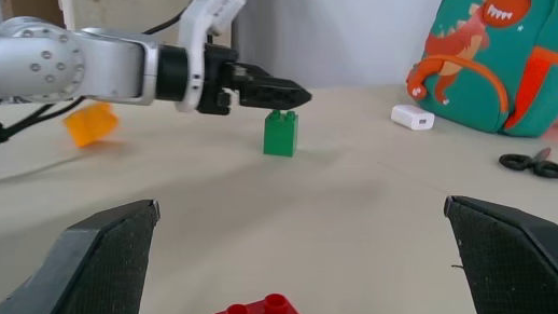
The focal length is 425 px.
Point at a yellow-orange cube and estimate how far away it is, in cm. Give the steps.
Position in the image: (90, 123)
Edge pixels: (70, 135), (115, 114)
Apparent size = √((115 − 70)² + (135 − 114)²) = 50 px
True size ≈ 4.8 cm
Depth = focal length × true size / apparent size = 425 × 4.8 / 50 = 40.8 cm
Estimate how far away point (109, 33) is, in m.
0.335
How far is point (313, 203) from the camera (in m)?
0.345
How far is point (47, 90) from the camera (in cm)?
30.6
